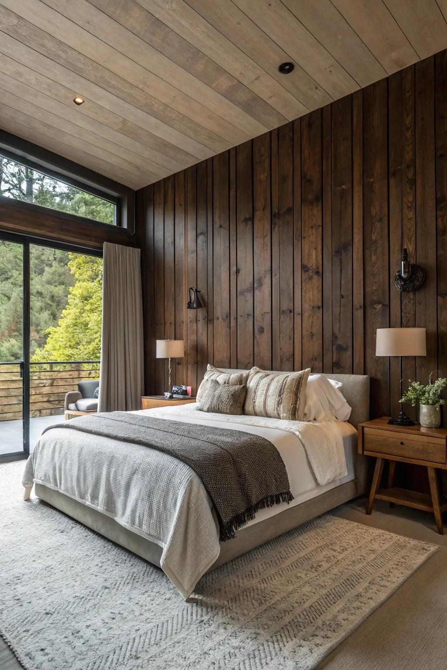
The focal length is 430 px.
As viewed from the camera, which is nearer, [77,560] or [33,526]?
[77,560]

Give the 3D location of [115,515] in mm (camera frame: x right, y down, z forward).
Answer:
(-586, 978, 2326)

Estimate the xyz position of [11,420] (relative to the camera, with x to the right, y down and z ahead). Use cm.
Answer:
(-223, 90, 451)

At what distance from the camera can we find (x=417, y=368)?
10.4ft

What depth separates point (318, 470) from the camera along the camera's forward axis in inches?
108

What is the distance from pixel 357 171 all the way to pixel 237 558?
119 inches

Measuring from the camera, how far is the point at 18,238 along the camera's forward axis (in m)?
4.54

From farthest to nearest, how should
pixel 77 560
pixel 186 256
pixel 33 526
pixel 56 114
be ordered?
pixel 186 256
pixel 56 114
pixel 33 526
pixel 77 560

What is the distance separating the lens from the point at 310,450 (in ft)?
8.95

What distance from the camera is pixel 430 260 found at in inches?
124

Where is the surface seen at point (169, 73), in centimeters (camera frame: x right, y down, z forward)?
(-43, -206, 340)

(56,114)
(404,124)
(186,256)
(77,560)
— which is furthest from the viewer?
(186,256)

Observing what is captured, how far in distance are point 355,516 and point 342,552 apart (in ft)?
1.98

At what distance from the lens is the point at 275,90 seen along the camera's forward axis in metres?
3.54

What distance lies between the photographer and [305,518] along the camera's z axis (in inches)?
106

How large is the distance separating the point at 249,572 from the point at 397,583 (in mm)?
720

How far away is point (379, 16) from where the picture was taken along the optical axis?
279 centimetres

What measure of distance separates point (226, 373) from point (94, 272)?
2491mm

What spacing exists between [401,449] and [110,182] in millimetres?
4336

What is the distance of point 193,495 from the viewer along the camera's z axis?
200cm

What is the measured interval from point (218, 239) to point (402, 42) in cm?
228

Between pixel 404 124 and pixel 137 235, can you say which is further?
pixel 137 235

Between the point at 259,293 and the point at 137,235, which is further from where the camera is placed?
the point at 137,235
